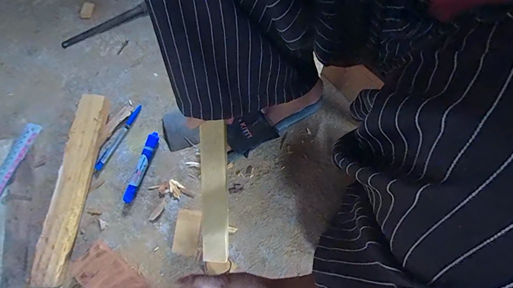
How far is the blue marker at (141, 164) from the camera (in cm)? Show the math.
Opposite edges: (156, 131), (126, 203)
Real size across the view: about 14.5 cm
Apparent size = sqrt((156 - 126)^2 + (203 - 131)^2) = 78 px
Focal length: about 290 px
Depth = focal length * real size / apparent size = 290 * 14.5 / 78 = 53.9 cm
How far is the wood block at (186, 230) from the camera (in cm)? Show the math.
Opposite edges: (190, 209), (183, 255)
Real size across the view: about 8.1 cm
Apparent size = sqrt((190 - 183)^2 + (255 - 209)^2) = 47 px
Depth = focal length * real size / apparent size = 290 * 8.1 / 47 = 50.0 cm
